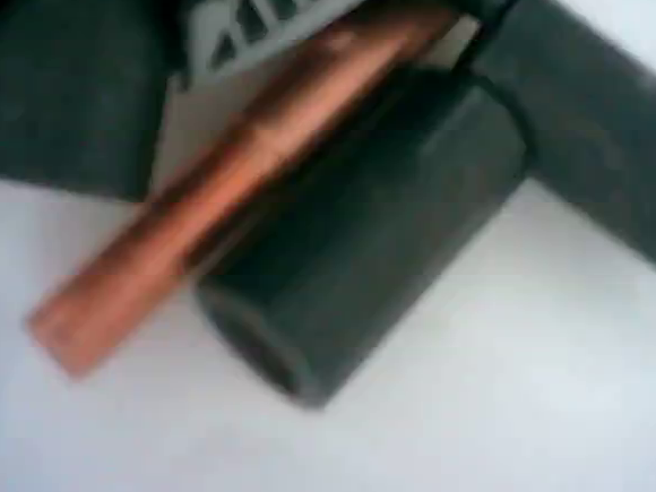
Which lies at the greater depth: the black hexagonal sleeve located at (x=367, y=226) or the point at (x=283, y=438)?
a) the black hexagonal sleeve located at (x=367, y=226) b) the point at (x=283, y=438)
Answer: b) the point at (x=283, y=438)
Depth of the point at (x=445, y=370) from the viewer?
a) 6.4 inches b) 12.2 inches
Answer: a) 6.4 inches
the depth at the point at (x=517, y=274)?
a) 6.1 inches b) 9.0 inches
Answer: a) 6.1 inches
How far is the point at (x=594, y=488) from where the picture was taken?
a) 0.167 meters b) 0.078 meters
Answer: a) 0.167 meters
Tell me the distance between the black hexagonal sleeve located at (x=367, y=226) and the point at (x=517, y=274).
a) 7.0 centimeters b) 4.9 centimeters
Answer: a) 7.0 centimeters
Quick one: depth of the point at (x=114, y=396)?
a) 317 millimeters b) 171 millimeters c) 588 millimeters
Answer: b) 171 millimeters
